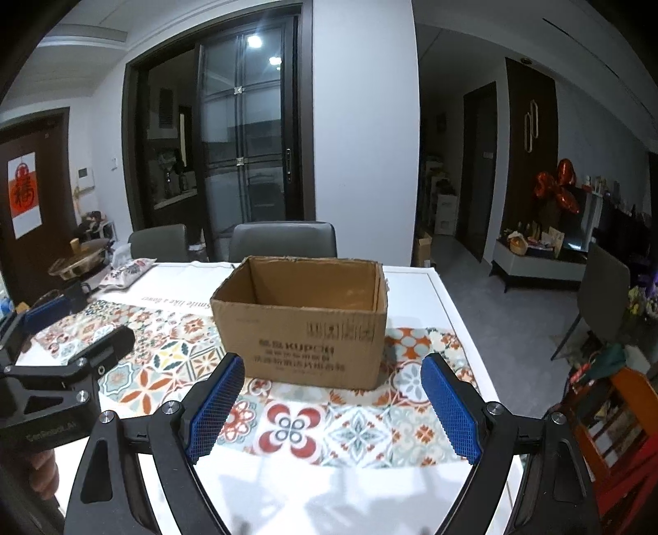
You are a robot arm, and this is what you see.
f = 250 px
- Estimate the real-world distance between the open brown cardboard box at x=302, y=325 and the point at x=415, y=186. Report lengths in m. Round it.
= 1.3
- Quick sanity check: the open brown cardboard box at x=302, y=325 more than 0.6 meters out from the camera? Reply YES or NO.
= NO
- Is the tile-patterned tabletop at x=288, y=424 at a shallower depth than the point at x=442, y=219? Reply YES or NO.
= YES
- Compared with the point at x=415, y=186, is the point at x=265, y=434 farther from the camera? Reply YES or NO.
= NO
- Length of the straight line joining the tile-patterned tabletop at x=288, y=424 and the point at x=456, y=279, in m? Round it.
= 2.3
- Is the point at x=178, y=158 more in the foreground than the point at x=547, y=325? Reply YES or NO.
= NO
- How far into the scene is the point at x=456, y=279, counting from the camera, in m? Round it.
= 2.2
